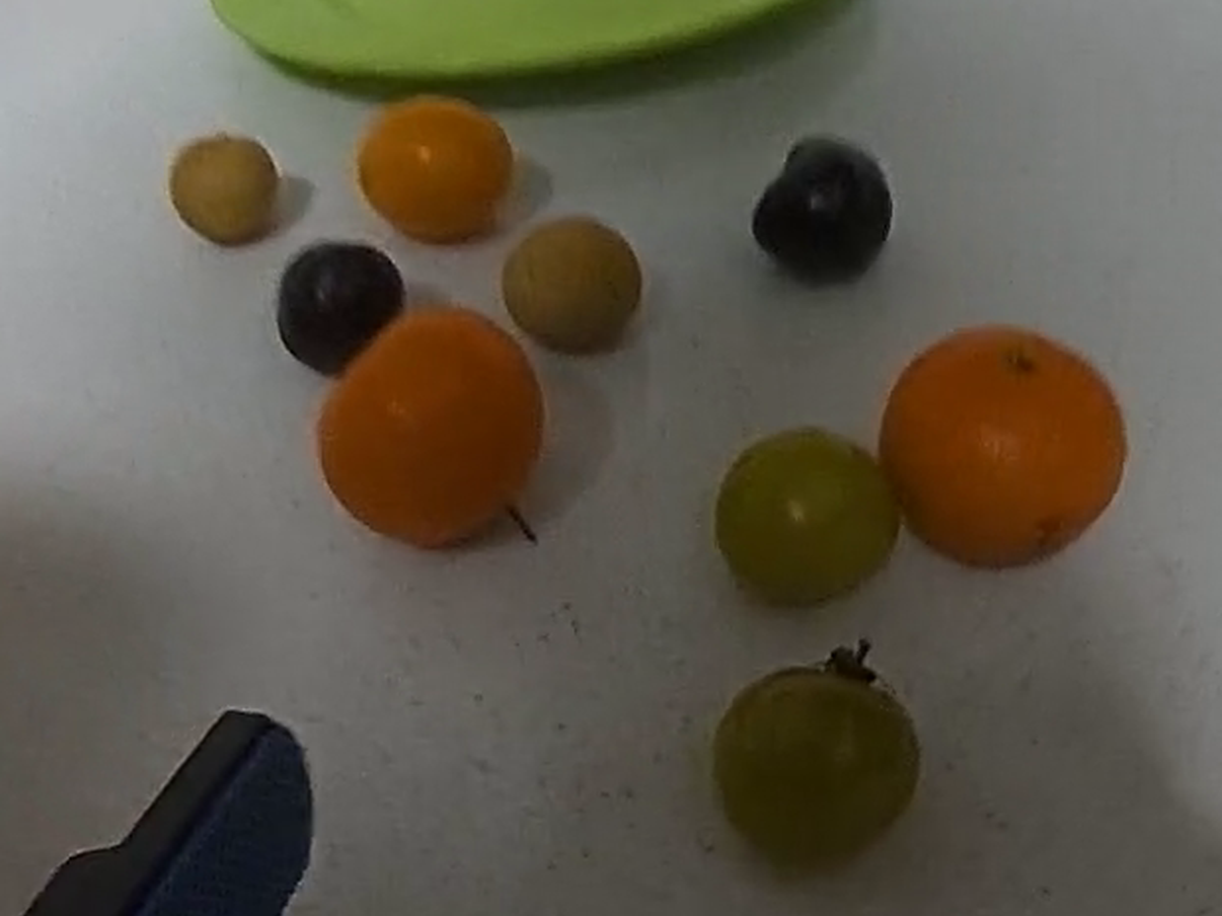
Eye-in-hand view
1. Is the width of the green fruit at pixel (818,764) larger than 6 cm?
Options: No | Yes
No
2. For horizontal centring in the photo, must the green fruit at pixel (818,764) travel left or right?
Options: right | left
left
